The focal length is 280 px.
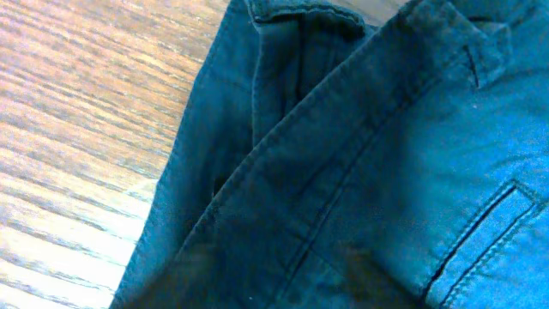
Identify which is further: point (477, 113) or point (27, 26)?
point (477, 113)

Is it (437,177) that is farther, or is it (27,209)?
(437,177)

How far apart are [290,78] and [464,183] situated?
0.105 meters

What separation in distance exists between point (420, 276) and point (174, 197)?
0.402ft

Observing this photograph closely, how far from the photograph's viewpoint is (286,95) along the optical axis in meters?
0.131

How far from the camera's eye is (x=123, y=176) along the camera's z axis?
0.391ft

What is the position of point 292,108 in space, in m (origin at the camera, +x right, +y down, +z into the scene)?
(0.007, -0.022, 0.131)

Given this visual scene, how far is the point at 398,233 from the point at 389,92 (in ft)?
0.227

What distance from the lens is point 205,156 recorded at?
124mm

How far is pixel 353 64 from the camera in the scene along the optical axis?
0.130 metres

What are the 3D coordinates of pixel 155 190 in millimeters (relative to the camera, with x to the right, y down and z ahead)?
(-53, 16, 121)

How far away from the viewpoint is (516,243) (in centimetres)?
14.2

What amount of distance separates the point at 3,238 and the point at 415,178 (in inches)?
7.23

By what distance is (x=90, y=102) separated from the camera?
0.388 ft

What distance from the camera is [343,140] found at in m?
0.130

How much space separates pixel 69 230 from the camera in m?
0.116

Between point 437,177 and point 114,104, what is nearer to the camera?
point 114,104
